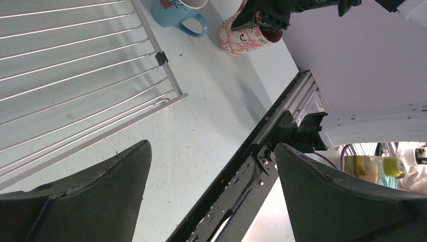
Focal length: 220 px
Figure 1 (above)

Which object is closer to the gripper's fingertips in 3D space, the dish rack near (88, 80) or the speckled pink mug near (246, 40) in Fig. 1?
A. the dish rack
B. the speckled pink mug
A.
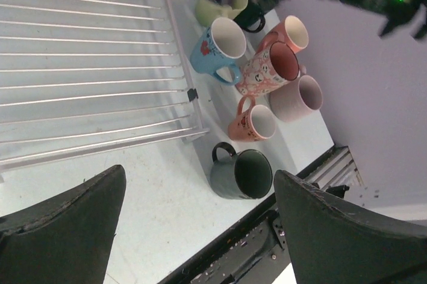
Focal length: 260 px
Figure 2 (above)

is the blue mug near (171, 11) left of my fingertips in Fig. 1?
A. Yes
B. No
A.
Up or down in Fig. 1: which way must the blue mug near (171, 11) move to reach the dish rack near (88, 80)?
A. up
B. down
B.
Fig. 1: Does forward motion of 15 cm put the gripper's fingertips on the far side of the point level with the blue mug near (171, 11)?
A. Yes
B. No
B.
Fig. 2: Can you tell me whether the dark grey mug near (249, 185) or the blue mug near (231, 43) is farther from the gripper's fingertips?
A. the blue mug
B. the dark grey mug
A.
